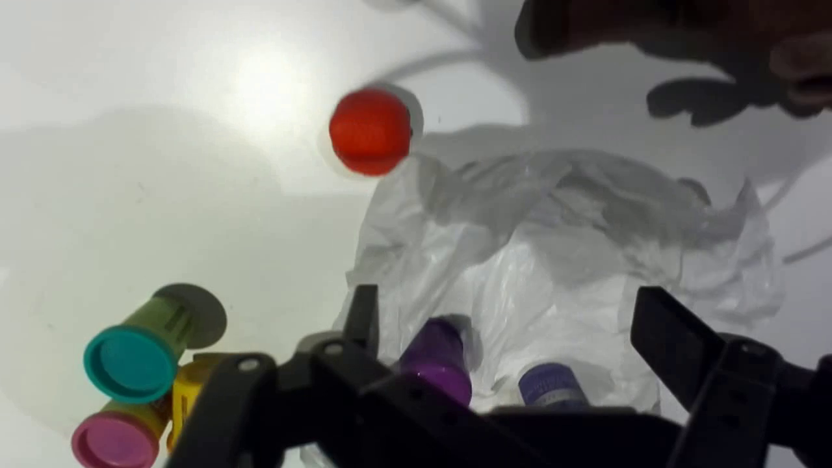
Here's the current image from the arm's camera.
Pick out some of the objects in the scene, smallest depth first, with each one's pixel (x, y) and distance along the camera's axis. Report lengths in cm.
red ball: [370, 129], 24.4 cm
purple container: [435, 354], 29.4 cm
white plastic bag: [543, 255], 31.7 cm
purple container: [550, 385], 32.2 cm

